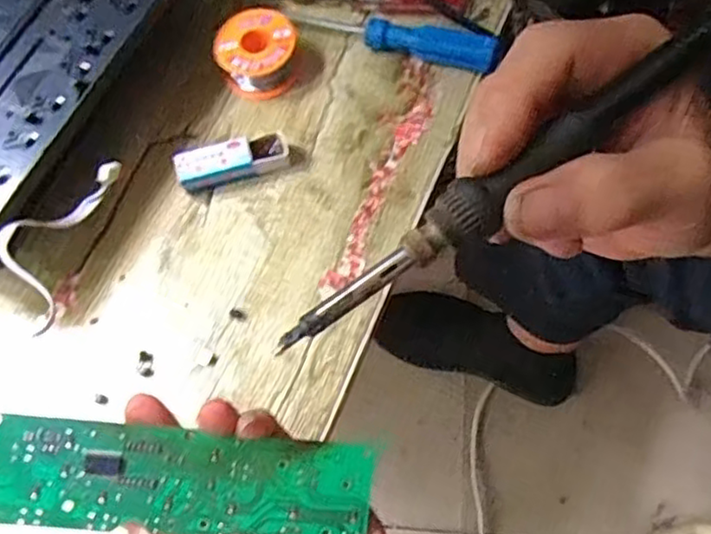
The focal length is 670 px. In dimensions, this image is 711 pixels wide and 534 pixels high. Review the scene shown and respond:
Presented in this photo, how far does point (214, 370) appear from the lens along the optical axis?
0.401 m

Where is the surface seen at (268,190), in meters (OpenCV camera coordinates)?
(-0.057, -0.050, 0.441)

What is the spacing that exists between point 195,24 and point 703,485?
765mm

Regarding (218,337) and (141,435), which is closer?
(141,435)

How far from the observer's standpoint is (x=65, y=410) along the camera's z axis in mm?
401

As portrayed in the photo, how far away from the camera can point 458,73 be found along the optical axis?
18.23 inches

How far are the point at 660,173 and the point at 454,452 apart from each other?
26.17 inches

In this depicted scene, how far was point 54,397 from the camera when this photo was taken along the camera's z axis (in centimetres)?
40.5

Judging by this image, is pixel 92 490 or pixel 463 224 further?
pixel 92 490

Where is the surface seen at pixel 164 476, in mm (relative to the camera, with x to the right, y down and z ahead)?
(-86, 94, 301)

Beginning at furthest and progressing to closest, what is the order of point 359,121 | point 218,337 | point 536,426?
point 536,426, point 359,121, point 218,337

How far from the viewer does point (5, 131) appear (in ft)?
1.366

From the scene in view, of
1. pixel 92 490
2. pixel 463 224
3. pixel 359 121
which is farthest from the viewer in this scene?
pixel 359 121

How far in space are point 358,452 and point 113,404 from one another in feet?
0.553

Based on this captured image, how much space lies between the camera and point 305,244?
1.399 feet

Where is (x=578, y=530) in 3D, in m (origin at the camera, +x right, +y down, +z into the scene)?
(0.264, 0.310, 0.793)

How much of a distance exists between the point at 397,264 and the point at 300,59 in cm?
30.2

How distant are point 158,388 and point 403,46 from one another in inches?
10.84

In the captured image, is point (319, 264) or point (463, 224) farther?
point (319, 264)

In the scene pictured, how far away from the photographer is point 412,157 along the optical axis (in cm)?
44.4

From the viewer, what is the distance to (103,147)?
0.438m

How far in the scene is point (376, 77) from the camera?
0.469m

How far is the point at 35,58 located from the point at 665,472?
796 mm
